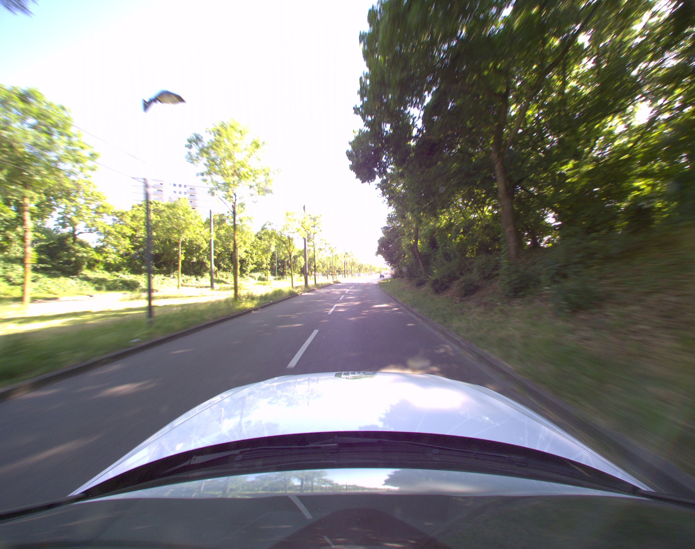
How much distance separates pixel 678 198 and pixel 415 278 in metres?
14.2

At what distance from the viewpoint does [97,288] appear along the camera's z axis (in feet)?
80.8

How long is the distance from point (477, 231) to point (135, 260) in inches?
1620

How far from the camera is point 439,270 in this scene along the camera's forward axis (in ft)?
49.7

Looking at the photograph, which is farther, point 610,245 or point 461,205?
point 461,205

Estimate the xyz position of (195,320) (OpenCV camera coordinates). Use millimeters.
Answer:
(-4707, 1394, 7790)

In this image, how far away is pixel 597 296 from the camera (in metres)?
5.04

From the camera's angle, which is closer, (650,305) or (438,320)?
(650,305)

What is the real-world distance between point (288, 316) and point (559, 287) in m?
7.98

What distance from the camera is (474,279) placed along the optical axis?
11.2 metres

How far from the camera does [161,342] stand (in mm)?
5844

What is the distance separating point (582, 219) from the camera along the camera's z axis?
8572 millimetres

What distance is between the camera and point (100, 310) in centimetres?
1116

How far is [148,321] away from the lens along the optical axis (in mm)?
6438

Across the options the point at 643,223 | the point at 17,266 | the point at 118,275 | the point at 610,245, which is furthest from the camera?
the point at 118,275

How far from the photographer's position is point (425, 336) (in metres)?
6.44

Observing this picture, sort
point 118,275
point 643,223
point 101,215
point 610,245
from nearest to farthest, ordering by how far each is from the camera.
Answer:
1. point 610,245
2. point 643,223
3. point 101,215
4. point 118,275

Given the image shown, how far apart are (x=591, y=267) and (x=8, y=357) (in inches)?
441

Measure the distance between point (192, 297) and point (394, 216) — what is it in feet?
48.7

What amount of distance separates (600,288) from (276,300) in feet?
42.8

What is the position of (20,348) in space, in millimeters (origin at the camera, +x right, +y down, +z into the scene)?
(-5418, 1225, 4246)

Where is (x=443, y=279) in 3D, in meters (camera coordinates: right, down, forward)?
(4.75, 0.32, 13.57)
